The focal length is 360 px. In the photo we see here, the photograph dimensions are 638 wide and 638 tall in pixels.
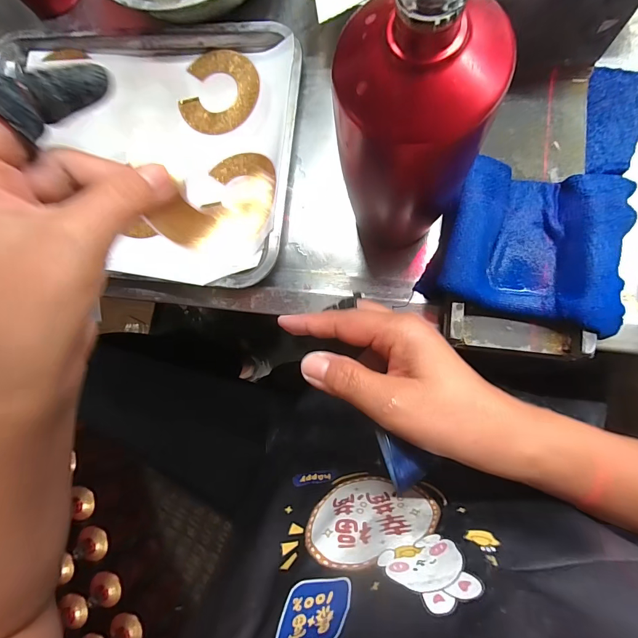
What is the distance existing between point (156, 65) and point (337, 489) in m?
0.444

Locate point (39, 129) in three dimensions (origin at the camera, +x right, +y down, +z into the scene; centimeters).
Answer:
(-12.4, -8.4, 15.8)

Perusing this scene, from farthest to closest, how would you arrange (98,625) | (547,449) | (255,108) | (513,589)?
1. (98,625)
2. (255,108)
3. (547,449)
4. (513,589)

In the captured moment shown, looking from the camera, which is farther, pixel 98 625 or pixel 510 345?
pixel 98 625

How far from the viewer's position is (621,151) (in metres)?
0.298

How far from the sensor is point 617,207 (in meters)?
0.252

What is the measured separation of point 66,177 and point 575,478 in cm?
29.1

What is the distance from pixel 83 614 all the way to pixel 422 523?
1004 mm

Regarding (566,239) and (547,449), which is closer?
(547,449)

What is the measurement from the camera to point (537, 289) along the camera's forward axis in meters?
0.273

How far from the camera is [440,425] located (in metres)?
0.178

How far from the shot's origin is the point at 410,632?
146 mm

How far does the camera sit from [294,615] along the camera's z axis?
0.180 meters

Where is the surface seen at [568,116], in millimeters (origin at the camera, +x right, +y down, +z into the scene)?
(209, -169, 298)

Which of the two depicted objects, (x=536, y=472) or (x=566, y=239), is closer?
(x=536, y=472)

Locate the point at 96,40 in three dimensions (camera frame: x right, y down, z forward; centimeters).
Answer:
(-24.0, -30.2, 38.4)

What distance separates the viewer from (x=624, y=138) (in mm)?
299

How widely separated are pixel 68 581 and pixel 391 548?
0.974 metres

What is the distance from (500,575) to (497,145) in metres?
0.309

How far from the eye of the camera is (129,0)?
320 millimetres

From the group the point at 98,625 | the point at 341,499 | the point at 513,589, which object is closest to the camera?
the point at 513,589

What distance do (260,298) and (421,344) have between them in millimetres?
178

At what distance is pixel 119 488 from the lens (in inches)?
33.82
